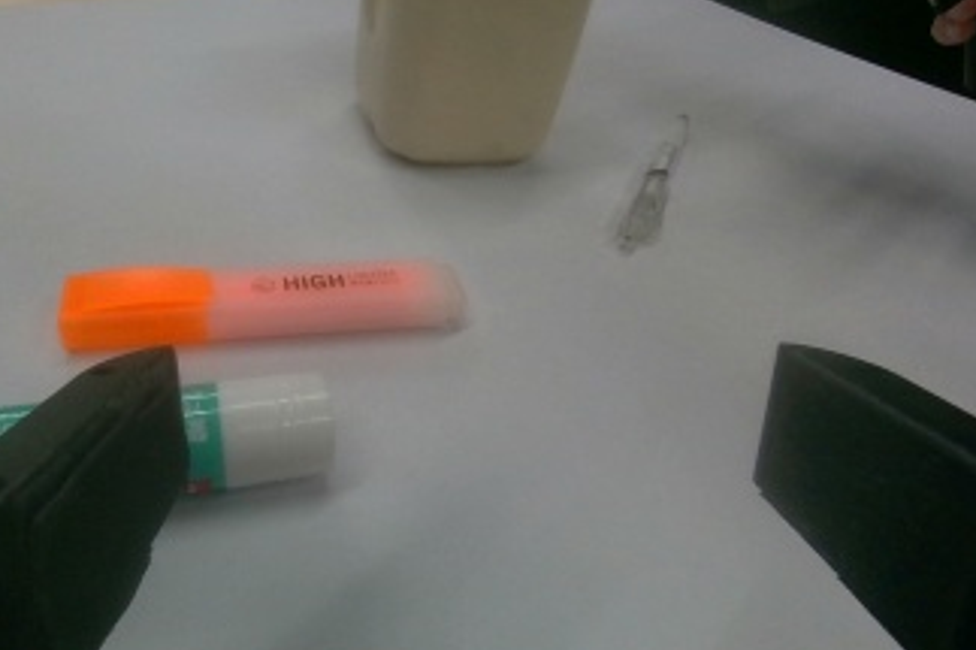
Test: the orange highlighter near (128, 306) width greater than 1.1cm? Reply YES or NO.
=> YES.
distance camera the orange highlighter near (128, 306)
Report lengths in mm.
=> Approximately 186mm.
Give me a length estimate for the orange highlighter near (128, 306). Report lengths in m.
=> Approximately 0.119m.
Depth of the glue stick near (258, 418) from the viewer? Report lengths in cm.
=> Approximately 15.3cm.
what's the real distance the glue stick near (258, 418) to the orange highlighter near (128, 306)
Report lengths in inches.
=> Approximately 2.5in.
